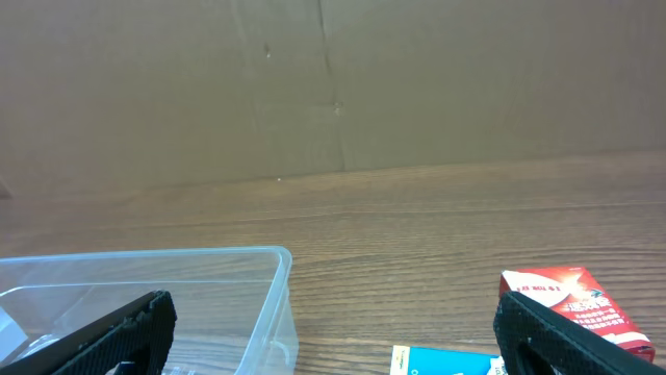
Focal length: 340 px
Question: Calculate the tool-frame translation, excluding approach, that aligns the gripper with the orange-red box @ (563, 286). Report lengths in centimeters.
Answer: Right: 19.6 cm, down: 12.3 cm.

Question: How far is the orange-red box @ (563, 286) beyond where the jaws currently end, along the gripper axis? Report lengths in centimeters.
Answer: Approximately 15.1 cm.

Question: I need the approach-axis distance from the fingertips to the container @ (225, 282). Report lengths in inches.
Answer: Approximately 6.6 in.

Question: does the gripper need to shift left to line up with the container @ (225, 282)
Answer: Yep.

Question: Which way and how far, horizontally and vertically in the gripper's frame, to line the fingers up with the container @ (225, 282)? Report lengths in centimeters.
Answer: Left: 9.5 cm, down: 13.4 cm.

